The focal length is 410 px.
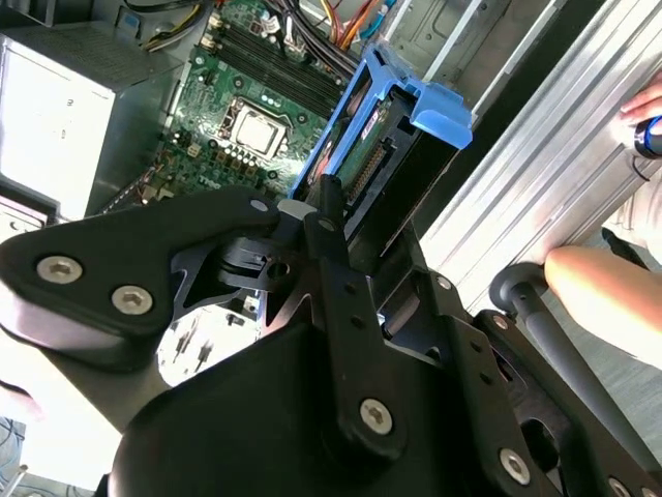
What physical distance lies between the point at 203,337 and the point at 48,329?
594 mm

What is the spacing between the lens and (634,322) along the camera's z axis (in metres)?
0.39

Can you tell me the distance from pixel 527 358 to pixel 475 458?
0.156 feet

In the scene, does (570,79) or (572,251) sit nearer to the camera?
(570,79)

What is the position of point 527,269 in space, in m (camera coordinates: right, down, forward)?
(0.264, 0.031, 0.545)

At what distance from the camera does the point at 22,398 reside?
73 mm

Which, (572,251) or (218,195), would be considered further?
(572,251)

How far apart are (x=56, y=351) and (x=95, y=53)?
0.35 m

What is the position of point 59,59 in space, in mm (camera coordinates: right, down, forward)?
(-196, -135, 293)

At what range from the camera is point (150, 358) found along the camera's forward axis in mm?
70

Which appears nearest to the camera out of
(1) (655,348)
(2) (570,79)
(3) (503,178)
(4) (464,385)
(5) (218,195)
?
(4) (464,385)

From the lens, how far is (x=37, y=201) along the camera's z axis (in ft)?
1.14

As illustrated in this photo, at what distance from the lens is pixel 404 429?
0.216 ft

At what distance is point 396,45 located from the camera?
41.2 cm

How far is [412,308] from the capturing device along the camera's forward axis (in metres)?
0.12

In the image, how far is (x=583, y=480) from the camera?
8.0 cm

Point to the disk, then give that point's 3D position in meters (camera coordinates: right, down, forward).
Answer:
(389, 156), at (0.019, -0.029, 0.133)

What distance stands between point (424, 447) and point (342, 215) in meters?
0.07
